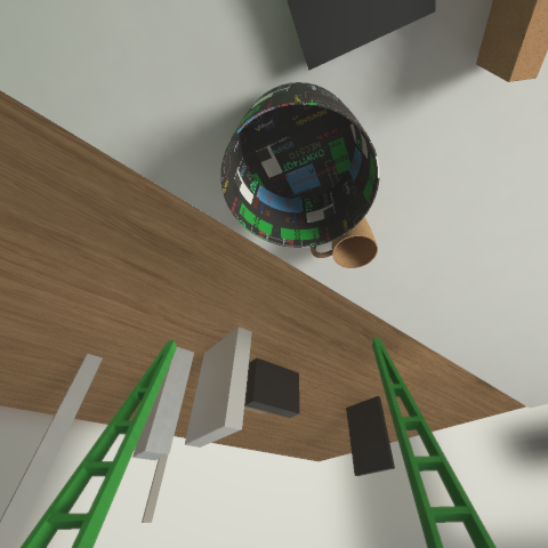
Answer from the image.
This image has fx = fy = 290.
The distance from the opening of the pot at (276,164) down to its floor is 0.114 meters.
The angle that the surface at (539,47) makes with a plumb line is 90 degrees.
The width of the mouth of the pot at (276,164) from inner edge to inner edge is 0.195 meters.
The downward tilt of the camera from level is 43 degrees.
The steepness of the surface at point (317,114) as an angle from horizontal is 0 degrees.
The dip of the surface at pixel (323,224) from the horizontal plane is 85 degrees.
